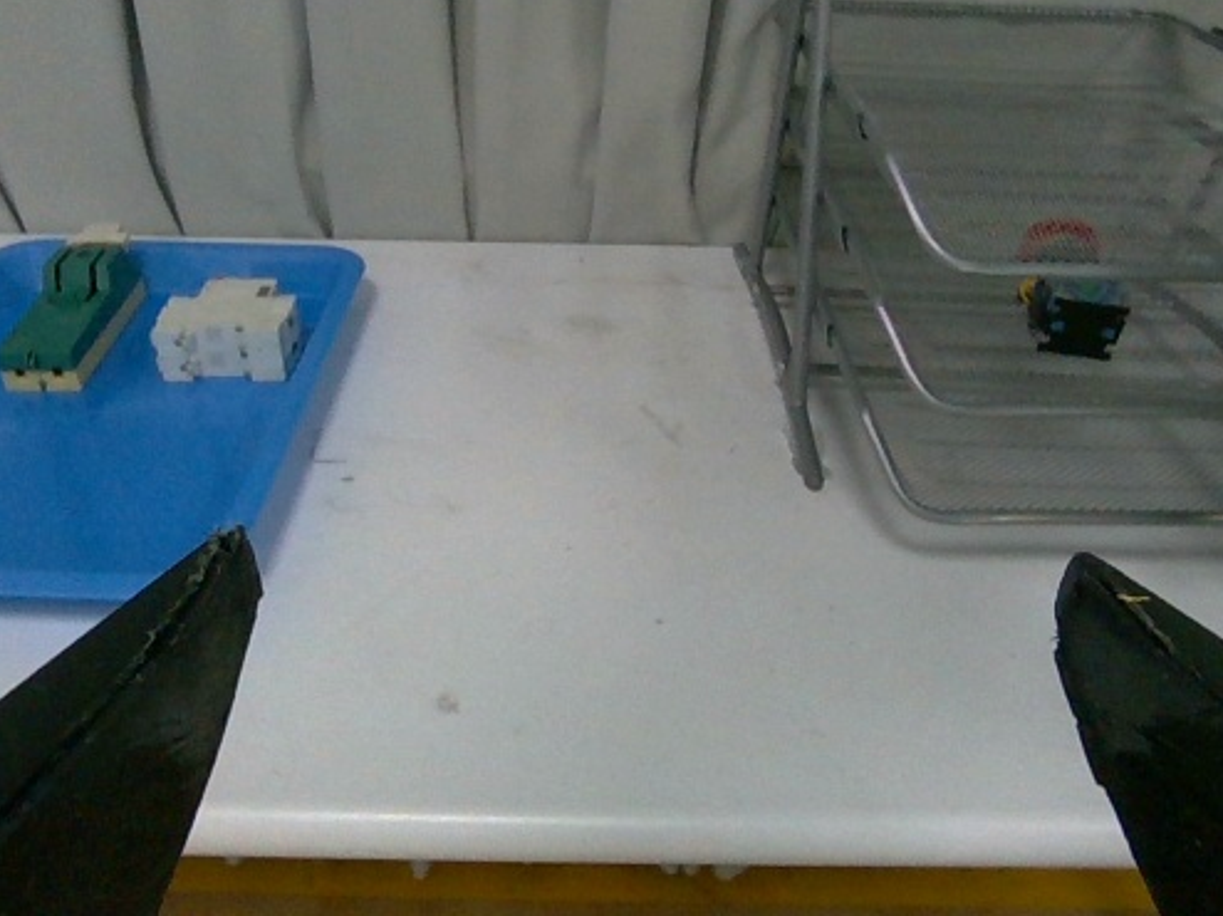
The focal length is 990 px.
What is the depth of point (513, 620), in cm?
43.7
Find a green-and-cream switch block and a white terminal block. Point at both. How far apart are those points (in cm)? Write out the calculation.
Green-and-cream switch block: pixel (70, 313), depth: about 59.1 cm
White terminal block: pixel (229, 335), depth: about 56.6 cm
Gap across the image: about 10.5 cm
Depth gap = 59.1 - 56.6 = 2.5 cm
Total distance = sqrt(gap across the image^2 + depth gap^2) = sqrt(10.5^2 + 2.5^2) = 10.8 cm
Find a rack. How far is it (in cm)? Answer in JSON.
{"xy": [810, 196], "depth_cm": 48.4}
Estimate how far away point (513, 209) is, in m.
0.725
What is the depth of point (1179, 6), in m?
0.633
